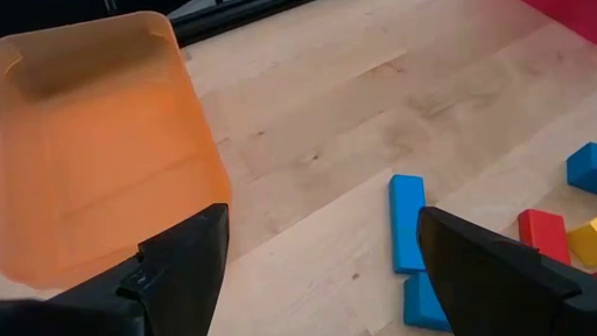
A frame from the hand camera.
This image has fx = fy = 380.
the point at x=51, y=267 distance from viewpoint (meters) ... 0.245
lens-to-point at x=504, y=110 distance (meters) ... 0.372
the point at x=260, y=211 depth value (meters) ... 0.290
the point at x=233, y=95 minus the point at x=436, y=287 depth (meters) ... 0.244
